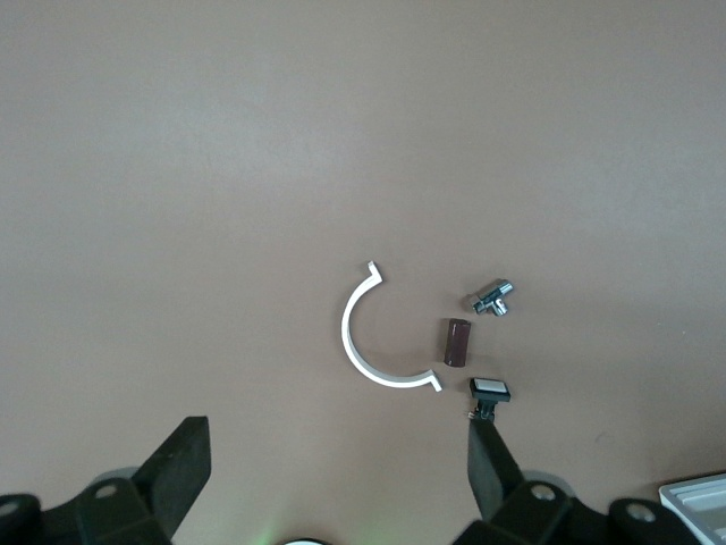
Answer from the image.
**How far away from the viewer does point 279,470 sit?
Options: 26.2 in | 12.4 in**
26.2 in

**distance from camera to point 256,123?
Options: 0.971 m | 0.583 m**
0.583 m

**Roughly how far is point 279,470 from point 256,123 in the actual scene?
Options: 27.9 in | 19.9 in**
19.9 in

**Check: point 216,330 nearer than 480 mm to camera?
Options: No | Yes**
No

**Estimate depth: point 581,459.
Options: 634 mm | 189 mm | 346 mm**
634 mm

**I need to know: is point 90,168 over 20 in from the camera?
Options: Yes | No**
Yes

